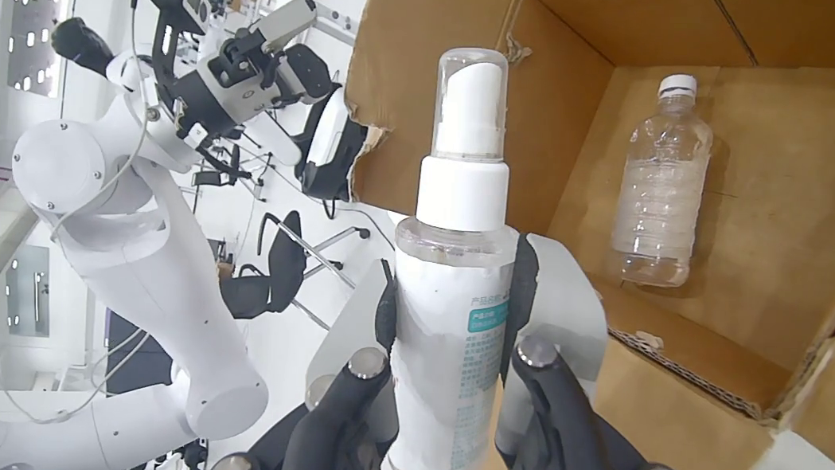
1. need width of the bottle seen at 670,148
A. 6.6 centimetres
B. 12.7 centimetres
A
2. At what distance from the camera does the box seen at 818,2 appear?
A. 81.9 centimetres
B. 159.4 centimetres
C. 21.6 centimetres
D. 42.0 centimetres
C
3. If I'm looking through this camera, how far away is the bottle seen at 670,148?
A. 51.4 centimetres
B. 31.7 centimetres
B
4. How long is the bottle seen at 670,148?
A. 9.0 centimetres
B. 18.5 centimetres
B
